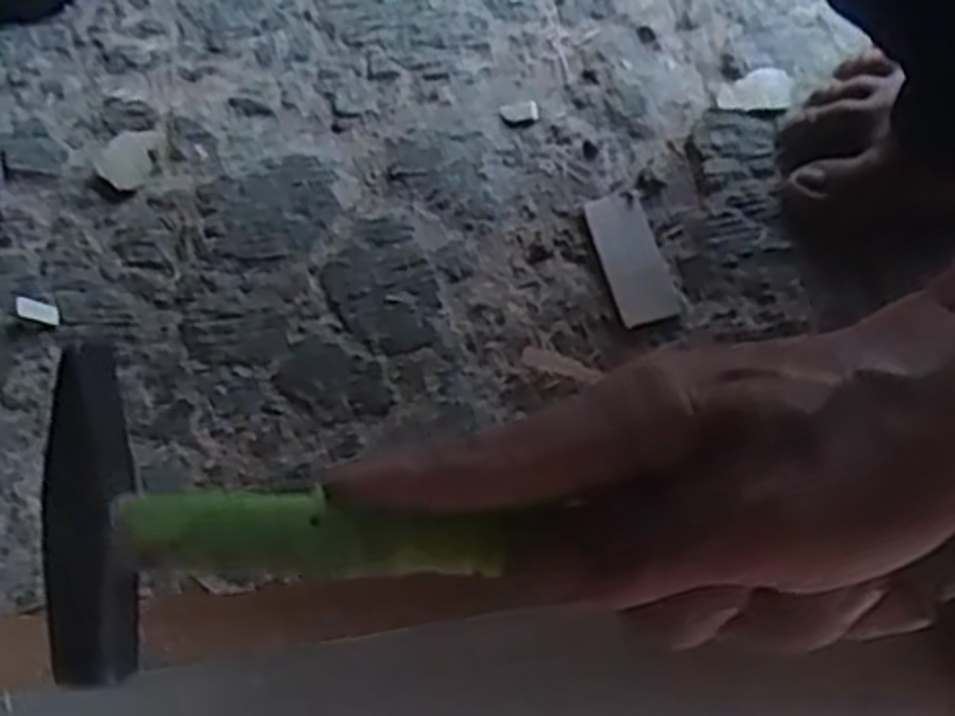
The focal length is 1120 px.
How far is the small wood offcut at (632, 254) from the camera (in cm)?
57.0
